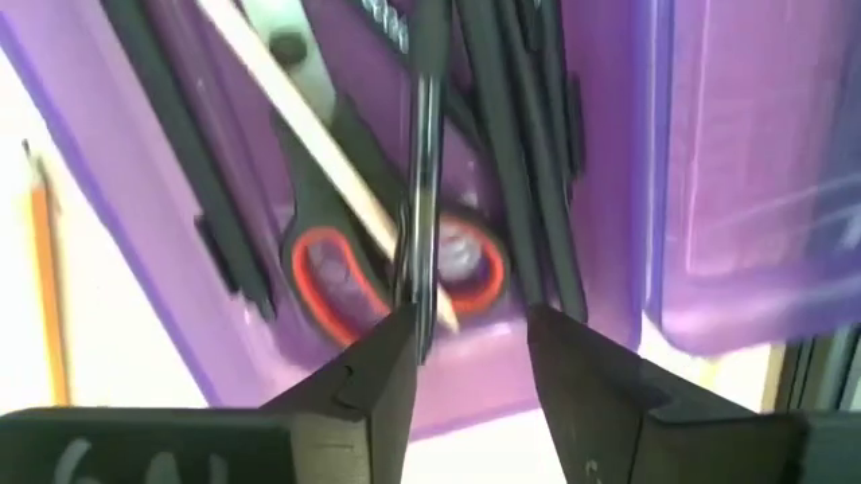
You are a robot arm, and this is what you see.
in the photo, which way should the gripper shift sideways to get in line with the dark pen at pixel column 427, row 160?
left
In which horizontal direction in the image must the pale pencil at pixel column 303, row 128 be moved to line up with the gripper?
right
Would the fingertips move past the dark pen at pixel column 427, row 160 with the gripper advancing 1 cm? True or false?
false
